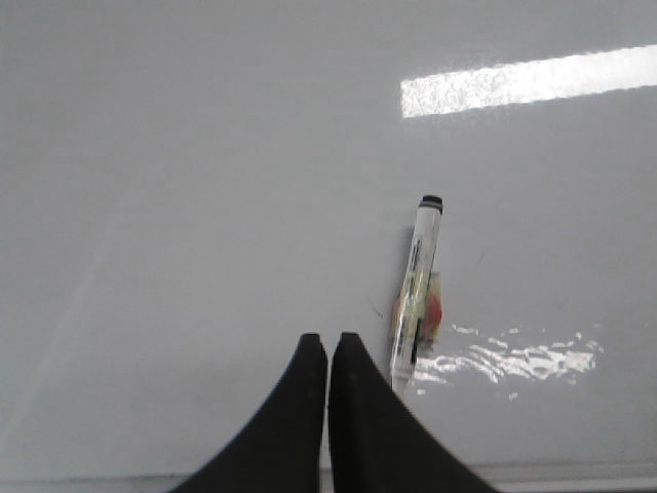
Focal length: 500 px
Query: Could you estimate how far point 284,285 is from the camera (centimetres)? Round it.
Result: Close to 34 cm.
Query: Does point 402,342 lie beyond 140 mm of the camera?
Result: yes
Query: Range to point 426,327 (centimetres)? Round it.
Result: It's 32 cm away.
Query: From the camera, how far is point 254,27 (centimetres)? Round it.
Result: 41 cm or so.
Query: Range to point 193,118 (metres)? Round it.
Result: Looks like 0.39 m.
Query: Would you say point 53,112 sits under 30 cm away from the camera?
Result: no
